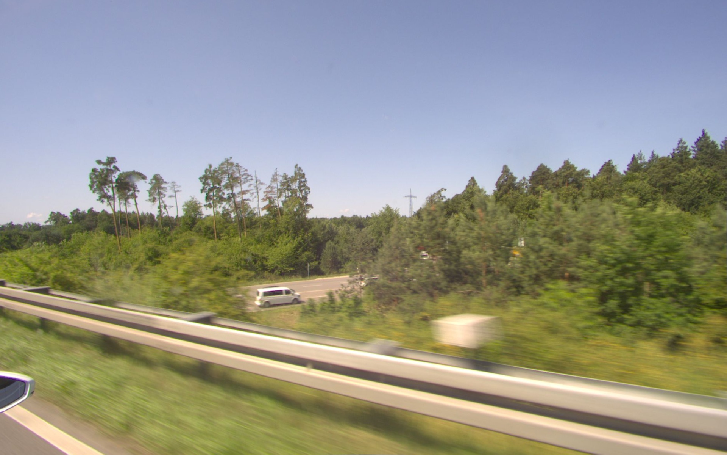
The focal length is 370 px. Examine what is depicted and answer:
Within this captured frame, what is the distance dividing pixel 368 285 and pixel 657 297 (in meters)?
17.1

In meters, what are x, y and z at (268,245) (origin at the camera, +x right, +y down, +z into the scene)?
(-20.04, 2.23, 77.73)

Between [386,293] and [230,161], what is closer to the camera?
[386,293]

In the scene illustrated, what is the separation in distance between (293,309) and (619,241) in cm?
3195

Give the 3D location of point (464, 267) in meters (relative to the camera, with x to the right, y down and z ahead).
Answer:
(6.16, 1.95, 22.74)

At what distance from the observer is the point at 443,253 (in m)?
23.1

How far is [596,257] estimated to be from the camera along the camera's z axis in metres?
19.5

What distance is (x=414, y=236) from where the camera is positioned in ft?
75.8

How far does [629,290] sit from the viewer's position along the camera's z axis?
56.7ft

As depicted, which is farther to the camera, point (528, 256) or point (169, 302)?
point (528, 256)

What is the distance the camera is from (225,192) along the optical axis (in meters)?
77.2

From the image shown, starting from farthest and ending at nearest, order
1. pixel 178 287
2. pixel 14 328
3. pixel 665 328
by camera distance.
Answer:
pixel 665 328 → pixel 178 287 → pixel 14 328

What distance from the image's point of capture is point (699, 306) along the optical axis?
21.1 metres

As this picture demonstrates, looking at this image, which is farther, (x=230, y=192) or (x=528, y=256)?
(x=230, y=192)

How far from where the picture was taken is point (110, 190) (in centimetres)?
7031

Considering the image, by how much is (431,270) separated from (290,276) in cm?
5197

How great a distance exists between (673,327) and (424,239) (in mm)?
12747

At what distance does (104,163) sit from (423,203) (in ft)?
233

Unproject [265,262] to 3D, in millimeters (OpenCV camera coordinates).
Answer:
(-18505, 5131, 70187)

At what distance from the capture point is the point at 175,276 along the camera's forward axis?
925 cm

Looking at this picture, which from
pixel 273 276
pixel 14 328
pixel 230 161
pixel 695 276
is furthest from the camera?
pixel 230 161

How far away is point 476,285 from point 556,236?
586cm

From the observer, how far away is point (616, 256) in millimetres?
17269
